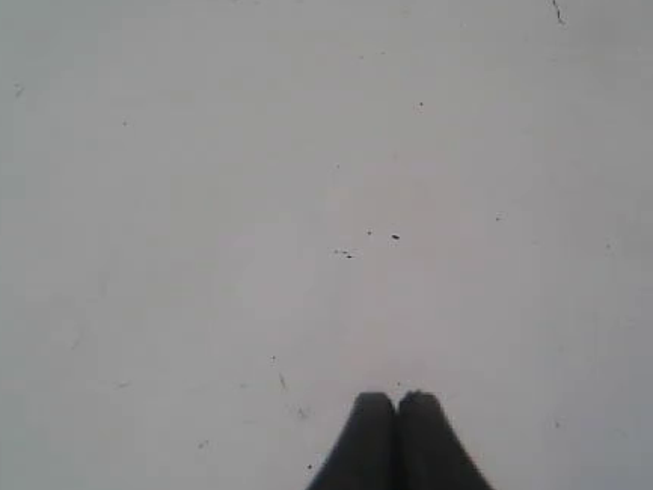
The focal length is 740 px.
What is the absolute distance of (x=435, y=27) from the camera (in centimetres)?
42.7

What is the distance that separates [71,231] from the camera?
341 mm

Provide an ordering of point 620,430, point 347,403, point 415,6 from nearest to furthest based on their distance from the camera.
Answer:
point 620,430 < point 347,403 < point 415,6

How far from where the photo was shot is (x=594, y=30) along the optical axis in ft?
1.331

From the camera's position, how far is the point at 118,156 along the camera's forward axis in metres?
0.377

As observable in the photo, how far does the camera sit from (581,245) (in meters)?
0.289

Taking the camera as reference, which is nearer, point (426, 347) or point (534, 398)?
point (534, 398)

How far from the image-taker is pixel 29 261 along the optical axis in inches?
13.04

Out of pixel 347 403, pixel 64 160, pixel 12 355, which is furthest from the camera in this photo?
pixel 64 160

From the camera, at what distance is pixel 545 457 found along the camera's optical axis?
22.7 centimetres

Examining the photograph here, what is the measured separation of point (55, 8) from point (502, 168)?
32.4 cm

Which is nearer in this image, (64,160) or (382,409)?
(382,409)

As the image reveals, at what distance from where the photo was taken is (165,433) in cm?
25.6

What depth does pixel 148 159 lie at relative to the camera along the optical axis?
1.219ft

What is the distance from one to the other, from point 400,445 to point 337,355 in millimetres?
174

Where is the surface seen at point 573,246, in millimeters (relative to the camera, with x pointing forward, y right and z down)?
(290, 99, 1)

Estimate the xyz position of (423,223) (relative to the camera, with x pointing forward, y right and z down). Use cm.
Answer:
(31.2, 4.1, -0.9)

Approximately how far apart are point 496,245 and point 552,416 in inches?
3.23

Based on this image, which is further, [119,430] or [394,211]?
[394,211]

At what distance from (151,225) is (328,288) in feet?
0.304

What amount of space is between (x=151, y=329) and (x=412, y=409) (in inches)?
7.86

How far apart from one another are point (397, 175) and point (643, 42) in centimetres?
16.8

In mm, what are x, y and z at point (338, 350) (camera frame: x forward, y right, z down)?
(270, 4, 38)
